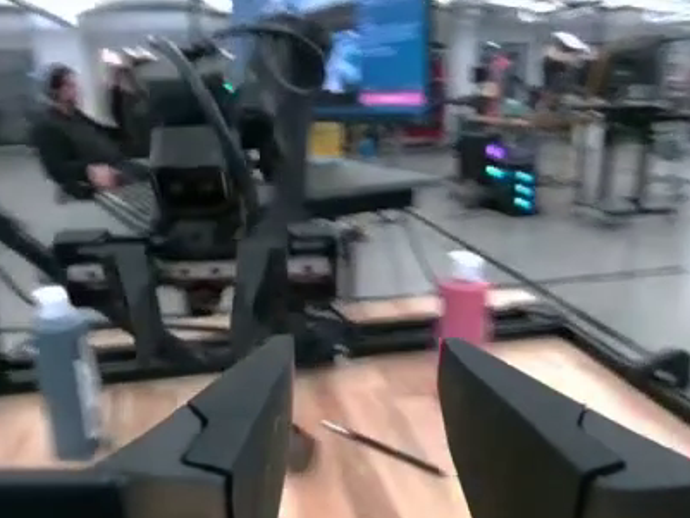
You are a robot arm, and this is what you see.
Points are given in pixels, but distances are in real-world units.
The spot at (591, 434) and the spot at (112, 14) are 5363 mm apart.
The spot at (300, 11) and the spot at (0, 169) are 4650 mm apart.
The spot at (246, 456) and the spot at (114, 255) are 298 mm apart.
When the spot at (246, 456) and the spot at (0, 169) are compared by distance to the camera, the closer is the spot at (246, 456).
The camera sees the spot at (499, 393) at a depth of 81 mm.
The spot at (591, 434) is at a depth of 69 mm.
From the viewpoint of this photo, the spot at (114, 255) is 333 mm away.
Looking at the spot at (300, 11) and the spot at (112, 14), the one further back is the spot at (112, 14).
